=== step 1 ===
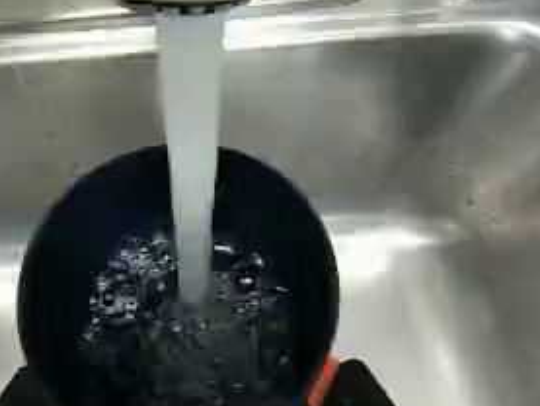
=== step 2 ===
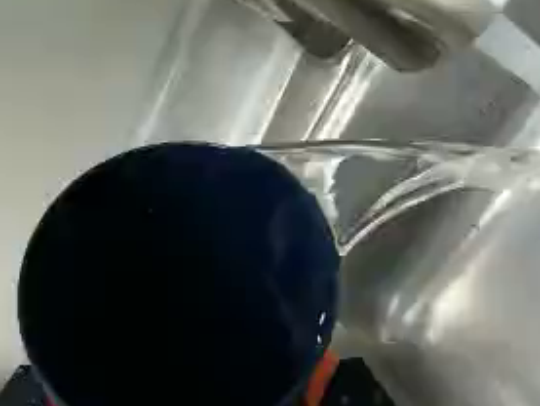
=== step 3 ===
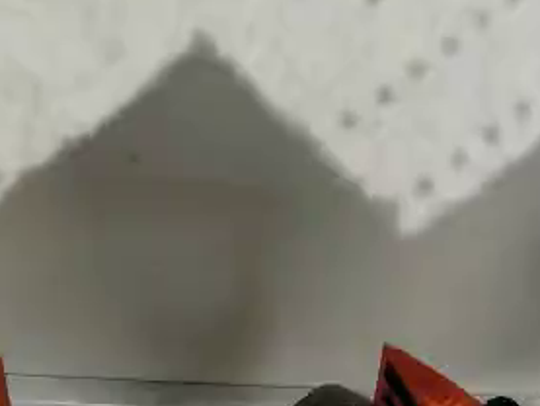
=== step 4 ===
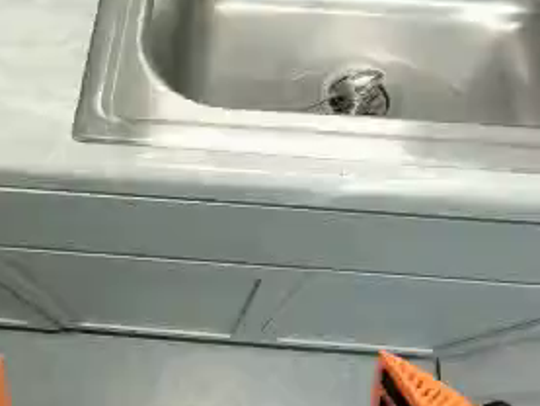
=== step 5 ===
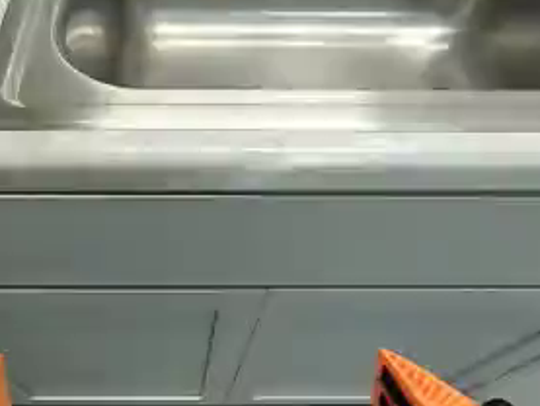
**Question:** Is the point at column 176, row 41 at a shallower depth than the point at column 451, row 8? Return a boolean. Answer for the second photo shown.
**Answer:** False

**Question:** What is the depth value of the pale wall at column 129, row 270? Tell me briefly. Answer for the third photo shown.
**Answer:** About 29.6 centimetres.

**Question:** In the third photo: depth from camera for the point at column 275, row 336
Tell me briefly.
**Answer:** Roughly 35.0 centimetres from the viewpoint.

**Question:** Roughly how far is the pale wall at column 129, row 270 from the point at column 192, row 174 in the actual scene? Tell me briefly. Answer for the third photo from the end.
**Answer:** Straight line: 8.3 centimetres.

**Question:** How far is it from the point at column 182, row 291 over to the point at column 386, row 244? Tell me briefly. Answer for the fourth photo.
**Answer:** About 32.4 centimetres, straight-line.

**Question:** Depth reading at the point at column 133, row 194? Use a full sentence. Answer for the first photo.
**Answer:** The camera is 13.0 centimetres from the point at column 133, row 194.

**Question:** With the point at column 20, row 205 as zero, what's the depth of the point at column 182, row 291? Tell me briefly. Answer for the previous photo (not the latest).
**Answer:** Depth difference is 27.7 centimetres.

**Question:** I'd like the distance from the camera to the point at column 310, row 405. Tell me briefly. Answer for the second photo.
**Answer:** Around 14.2 centimetres.

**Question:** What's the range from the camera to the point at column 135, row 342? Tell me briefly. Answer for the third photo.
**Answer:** Somewhere near 33.5 centimetres.

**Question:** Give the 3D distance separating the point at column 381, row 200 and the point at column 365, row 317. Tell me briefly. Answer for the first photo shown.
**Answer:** Around 11.0 centimetres.

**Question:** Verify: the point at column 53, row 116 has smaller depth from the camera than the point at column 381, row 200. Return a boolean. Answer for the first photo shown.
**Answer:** True

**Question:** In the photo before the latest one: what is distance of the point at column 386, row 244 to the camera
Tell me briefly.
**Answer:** It's 48.1 centimetres away.

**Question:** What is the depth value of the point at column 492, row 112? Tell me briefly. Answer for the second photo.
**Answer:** About 48.3 centimetres.

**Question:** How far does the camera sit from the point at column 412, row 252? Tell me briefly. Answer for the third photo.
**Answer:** Roughly 31.9 centimetres.

